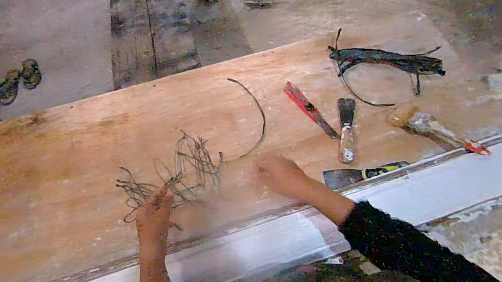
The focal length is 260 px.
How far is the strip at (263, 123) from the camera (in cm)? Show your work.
Edge pixels: (231, 78), (244, 158)
Actual span across the line of sight: about 21.6 cm
Apparent span = sqrt((244 - 231)^2 + (158 - 78)^2) = 81 px
Distance from the camera = focal length * actual span / apparent span = 260 * 21.6 / 81 = 69.3 cm
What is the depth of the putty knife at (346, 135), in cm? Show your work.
Edge pixels: (346, 98), (346, 164)
Actual span across the line of sight: about 16.4 cm
Apparent span = 164 - 98 = 66 px
Distance from the camera = focal length * actual span / apparent span = 260 * 16.4 / 66 = 64.6 cm
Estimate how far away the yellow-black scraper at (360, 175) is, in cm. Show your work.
Edge pixels: (322, 175), (409, 164)
Actual span across the line of sight: about 19.8 cm
Apparent span = sqrt((409 - 322)^2 + (175 - 164)^2) = 88 px
Distance from the camera = focal length * actual span / apparent span = 260 * 19.8 / 88 = 58.5 cm
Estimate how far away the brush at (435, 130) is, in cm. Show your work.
Edge pixels: (390, 112), (491, 153)
Actual span across the line of sight: about 25.3 cm
Apparent span = sqrt((491 - 390)^2 + (153 - 112)^2) = 109 px
Distance from the camera = focal length * actual span / apparent span = 260 * 25.3 / 109 = 60.3 cm
